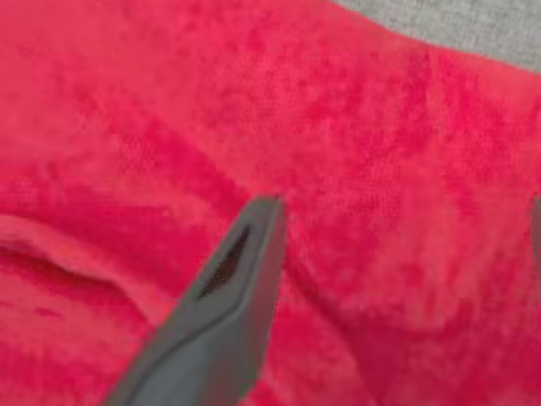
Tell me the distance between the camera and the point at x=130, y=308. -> roughly 171 millimetres
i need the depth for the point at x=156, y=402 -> roughly 75 millimetres
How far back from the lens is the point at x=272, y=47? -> roughly 162 millimetres
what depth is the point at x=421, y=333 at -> roughly 154 millimetres
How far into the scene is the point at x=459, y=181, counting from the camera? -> roughly 153 millimetres
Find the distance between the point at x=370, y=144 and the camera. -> roughly 159 millimetres
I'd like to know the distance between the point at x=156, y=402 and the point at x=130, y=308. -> roughly 99 millimetres
